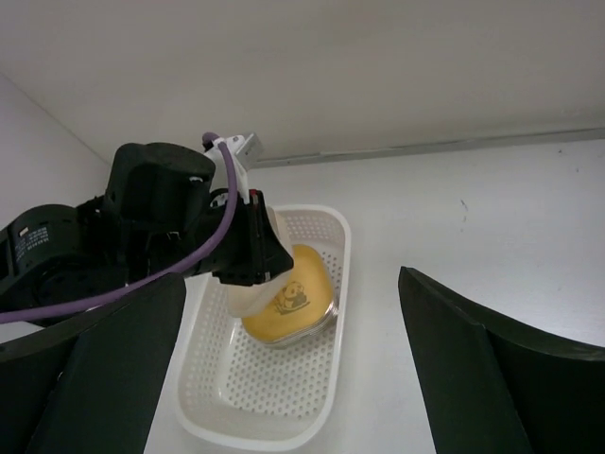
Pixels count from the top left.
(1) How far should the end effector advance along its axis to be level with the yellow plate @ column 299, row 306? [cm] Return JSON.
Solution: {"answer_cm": 19.6}
